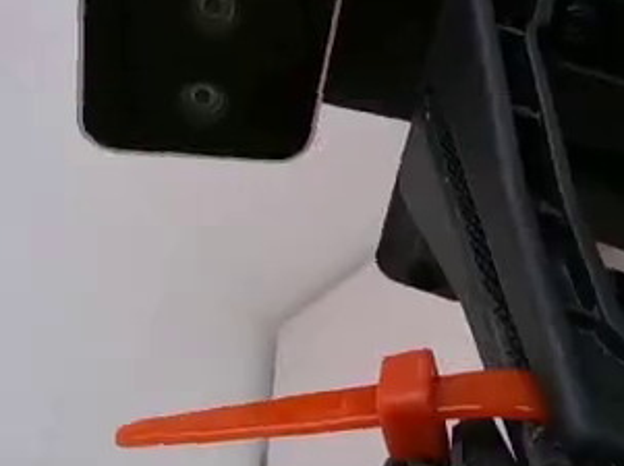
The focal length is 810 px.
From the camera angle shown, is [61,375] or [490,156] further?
[61,375]

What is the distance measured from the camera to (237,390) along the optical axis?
87.6 centimetres

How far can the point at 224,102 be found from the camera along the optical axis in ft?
0.507

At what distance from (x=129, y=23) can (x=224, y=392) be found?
744 millimetres

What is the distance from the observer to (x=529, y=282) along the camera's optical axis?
85mm

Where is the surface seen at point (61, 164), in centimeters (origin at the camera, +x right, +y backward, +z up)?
(-25.6, -88.9, 7.3)

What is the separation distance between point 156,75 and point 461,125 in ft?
0.206

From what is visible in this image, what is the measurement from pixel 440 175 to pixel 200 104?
0.054 metres

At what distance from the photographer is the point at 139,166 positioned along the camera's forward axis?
0.934 meters

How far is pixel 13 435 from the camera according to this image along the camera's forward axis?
23.97 inches

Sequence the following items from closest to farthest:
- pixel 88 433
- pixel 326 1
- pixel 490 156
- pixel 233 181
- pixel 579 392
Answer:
1. pixel 579 392
2. pixel 490 156
3. pixel 326 1
4. pixel 88 433
5. pixel 233 181

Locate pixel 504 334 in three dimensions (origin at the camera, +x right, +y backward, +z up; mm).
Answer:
(22, -92, -12)

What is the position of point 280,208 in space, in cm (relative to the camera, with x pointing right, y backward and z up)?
(-3.3, -95.5, 3.0)

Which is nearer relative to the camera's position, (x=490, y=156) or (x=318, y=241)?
(x=490, y=156)

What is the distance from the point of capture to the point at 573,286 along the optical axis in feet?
0.276

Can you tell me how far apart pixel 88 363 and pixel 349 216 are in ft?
1.162

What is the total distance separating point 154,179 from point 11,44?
0.199 metres

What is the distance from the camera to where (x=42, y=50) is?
878mm

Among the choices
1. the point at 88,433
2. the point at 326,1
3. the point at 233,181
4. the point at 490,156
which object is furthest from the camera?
the point at 233,181

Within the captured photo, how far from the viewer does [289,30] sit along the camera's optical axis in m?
0.146

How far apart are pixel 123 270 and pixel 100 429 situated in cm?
20.7

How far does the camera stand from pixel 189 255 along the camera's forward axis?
0.970 meters

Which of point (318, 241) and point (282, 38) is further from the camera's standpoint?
point (318, 241)
